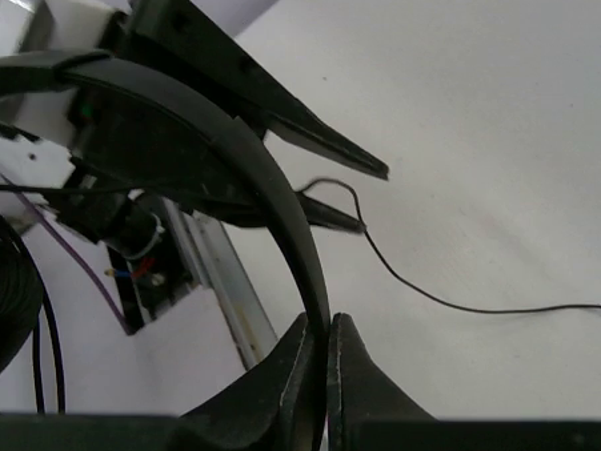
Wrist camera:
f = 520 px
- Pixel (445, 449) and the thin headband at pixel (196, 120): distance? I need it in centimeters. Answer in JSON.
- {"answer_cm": 9}
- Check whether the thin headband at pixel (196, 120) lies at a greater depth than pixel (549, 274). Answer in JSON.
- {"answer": false}
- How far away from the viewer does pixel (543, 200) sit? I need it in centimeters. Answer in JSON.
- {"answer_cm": 43}
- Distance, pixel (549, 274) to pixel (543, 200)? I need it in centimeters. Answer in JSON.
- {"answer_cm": 7}
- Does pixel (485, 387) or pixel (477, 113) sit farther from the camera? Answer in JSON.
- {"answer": "pixel (477, 113)"}
